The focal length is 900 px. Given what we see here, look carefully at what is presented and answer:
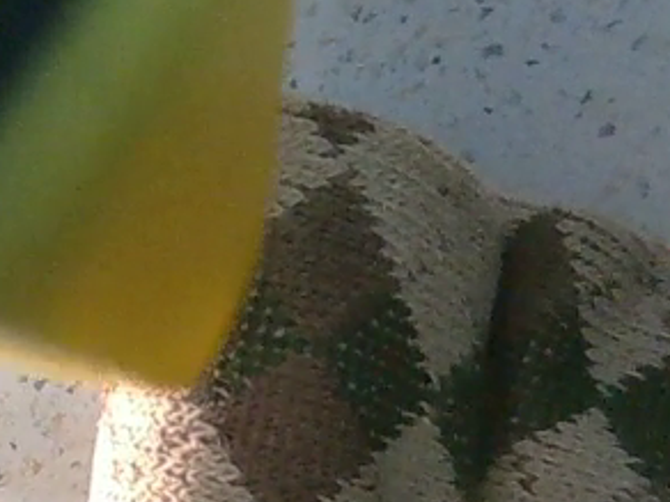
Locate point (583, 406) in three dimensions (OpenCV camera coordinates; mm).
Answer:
(27, 17, 100)

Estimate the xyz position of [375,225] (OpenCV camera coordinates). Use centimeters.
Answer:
(0.4, -0.2, 9.3)

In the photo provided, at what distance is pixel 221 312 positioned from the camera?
0.217 ft

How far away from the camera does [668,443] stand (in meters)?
0.097

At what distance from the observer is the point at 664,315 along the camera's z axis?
10.6 cm

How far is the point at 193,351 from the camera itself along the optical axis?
64 mm

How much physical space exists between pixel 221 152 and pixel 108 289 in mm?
12

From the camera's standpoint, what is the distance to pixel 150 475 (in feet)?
0.273

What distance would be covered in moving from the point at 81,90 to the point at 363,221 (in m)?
0.056

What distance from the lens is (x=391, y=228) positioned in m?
0.093

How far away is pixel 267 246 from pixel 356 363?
1.4 centimetres

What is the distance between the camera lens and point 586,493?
9.5cm

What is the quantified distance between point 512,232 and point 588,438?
0.027m

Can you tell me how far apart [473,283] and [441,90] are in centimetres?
5.5

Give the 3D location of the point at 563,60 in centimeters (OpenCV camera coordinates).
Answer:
(3.4, -2.8, 14.2)

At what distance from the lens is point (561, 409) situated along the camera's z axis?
0.100 meters

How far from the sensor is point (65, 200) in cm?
3.8
